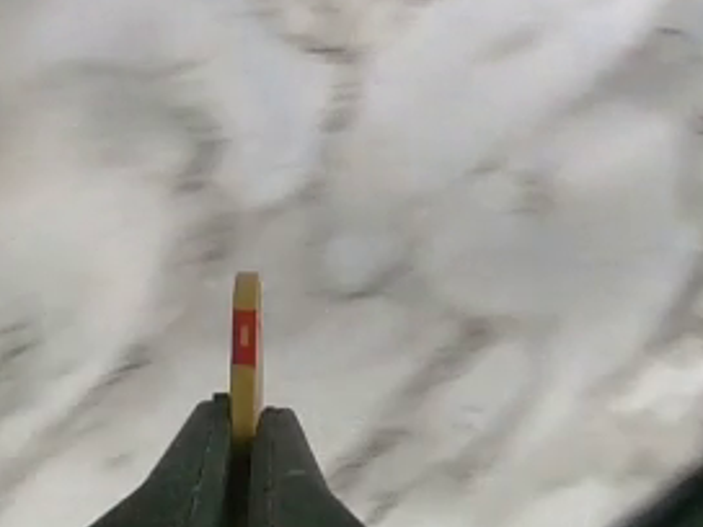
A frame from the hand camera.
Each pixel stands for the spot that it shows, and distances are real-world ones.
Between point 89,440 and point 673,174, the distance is 174 millimetres.
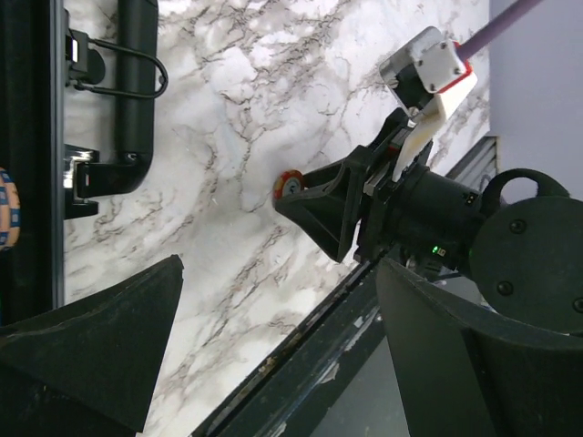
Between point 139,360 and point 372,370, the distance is 476 millimetres.
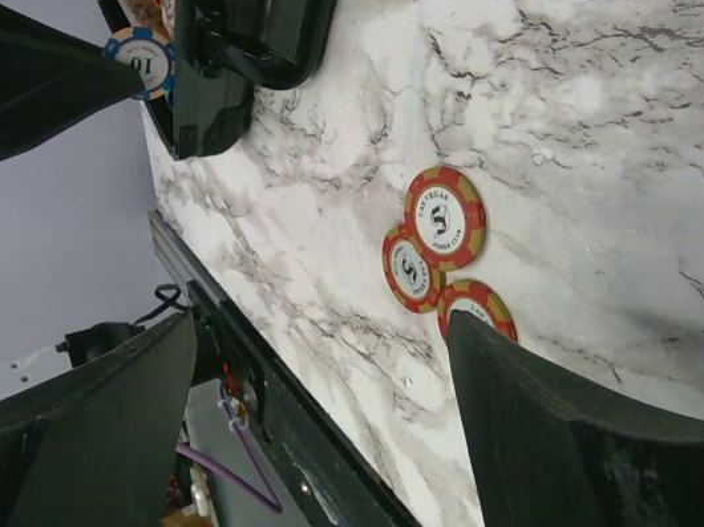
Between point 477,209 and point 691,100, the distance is 75 millimetres.
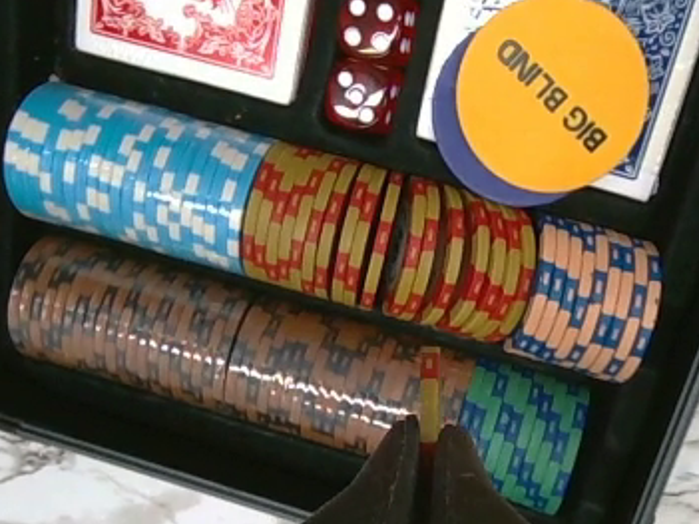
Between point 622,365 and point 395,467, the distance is 101 millimetres.
